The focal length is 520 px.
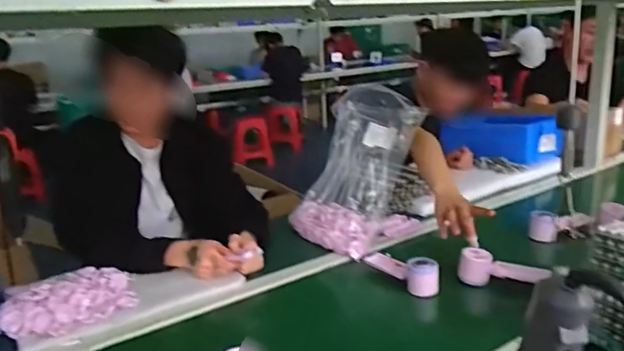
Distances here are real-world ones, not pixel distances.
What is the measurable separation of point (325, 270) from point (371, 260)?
102 millimetres

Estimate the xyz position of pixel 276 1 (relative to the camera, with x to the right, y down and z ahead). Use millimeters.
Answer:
(-32, -159, 468)

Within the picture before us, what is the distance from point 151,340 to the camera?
914mm

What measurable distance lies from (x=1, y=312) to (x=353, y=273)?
27.38 inches

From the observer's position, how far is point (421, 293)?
0.95 metres

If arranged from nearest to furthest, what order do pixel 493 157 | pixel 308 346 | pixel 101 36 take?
pixel 101 36, pixel 308 346, pixel 493 157

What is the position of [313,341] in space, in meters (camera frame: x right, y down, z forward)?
(0.002, 0.372, 1.150)

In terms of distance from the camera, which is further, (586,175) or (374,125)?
(586,175)

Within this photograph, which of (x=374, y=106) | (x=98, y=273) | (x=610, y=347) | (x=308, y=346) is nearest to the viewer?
(x=610, y=347)

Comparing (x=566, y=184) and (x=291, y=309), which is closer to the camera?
(x=291, y=309)

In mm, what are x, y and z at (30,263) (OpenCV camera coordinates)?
(-592, 185, 1084)

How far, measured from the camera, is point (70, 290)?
92.1 centimetres

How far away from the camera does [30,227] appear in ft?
3.21

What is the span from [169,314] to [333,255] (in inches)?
14.78

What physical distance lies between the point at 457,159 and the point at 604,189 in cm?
59.9

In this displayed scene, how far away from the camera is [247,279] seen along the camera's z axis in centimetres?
103.9

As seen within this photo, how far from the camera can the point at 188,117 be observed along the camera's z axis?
1278mm

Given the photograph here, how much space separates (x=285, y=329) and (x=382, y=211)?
0.34 m

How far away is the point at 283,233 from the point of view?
1250 millimetres

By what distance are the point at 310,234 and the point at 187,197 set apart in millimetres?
361

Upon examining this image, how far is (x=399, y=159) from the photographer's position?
47.54 inches

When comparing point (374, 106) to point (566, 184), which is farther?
point (566, 184)

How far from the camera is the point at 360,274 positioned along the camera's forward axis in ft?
3.90
